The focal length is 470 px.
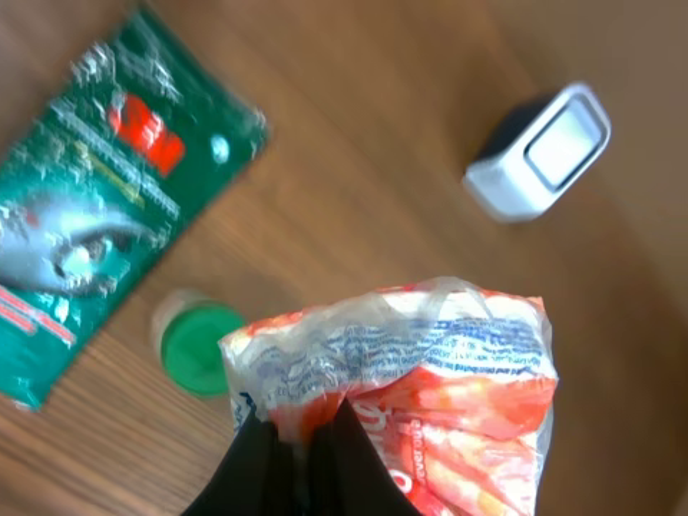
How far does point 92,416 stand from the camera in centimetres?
36.0

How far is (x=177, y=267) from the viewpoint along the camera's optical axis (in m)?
0.39

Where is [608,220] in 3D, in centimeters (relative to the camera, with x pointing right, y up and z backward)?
(36.3, 5.2, -67.2)

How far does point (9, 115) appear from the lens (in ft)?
1.04

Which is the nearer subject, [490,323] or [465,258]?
[490,323]

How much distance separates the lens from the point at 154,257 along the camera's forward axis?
368 millimetres

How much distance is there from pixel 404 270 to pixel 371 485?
0.45m

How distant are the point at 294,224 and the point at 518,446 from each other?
1.138 ft

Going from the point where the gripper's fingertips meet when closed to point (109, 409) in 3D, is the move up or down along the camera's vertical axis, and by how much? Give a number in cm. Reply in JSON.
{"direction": "down", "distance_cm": 9.1}

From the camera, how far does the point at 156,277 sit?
0.38m

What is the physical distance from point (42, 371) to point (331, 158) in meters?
0.31

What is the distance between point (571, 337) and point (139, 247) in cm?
56.6

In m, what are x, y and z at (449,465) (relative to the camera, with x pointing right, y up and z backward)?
(0.023, -0.046, -0.104)

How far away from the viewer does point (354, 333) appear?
10.4cm

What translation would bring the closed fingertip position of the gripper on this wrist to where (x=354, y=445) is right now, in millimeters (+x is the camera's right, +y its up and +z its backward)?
(11, 5, 22)

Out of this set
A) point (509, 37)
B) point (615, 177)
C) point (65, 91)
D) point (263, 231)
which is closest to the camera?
point (65, 91)

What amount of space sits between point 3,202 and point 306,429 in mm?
333

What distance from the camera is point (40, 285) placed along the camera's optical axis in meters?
0.32

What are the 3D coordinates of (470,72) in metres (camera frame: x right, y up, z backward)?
(0.140, 0.206, -0.529)

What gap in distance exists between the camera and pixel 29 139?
314mm

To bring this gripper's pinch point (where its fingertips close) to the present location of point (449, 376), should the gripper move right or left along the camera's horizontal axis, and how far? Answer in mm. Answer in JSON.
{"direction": "right", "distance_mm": 31}

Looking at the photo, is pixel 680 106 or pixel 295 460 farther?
pixel 680 106

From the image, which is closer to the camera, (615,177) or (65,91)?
(65,91)

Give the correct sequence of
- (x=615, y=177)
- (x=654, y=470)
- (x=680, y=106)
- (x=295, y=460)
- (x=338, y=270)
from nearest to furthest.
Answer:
(x=295, y=460), (x=338, y=270), (x=680, y=106), (x=615, y=177), (x=654, y=470)

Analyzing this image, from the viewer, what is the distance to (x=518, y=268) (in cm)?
59.1

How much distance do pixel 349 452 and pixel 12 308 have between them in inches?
13.52

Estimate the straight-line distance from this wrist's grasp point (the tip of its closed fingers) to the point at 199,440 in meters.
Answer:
0.36
